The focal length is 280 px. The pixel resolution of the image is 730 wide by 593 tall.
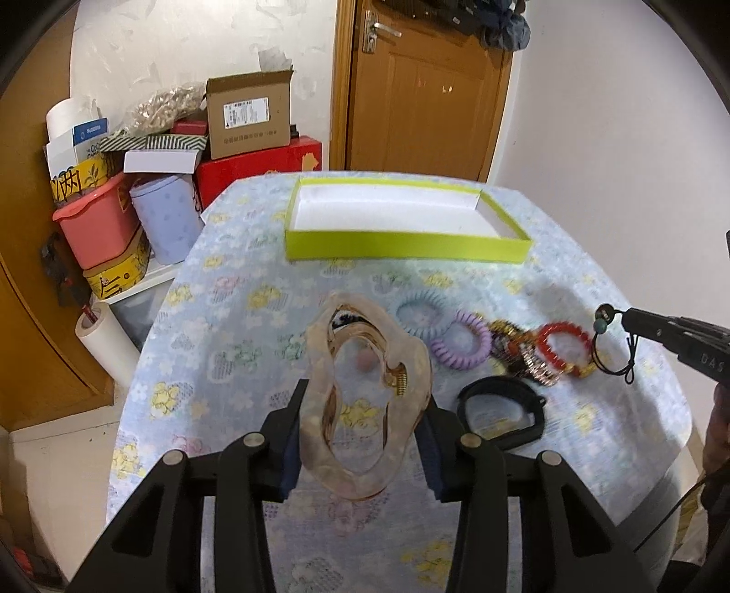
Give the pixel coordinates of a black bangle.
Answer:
(501, 415)

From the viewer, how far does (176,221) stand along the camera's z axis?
0.612 metres

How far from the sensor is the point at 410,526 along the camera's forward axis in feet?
0.383

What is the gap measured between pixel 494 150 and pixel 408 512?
5.302 ft

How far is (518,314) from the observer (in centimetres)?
23.8

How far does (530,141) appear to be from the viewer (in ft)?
3.439

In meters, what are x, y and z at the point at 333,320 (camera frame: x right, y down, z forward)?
(-0.013, 0.003, 0.131)

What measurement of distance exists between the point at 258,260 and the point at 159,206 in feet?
1.836

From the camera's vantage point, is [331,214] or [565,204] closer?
[331,214]

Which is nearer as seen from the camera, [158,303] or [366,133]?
[158,303]

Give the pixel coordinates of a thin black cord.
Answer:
[627,361]

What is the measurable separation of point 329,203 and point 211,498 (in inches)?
14.08

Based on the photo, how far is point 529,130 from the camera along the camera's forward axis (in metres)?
1.022

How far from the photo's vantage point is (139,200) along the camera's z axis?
52.2cm

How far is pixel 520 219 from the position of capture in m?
0.402

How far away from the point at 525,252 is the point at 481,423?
0.226 m

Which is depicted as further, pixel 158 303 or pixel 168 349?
pixel 158 303

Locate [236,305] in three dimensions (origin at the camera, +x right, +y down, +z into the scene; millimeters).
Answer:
(-105, -6, 221)

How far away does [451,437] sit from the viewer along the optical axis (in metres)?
0.077
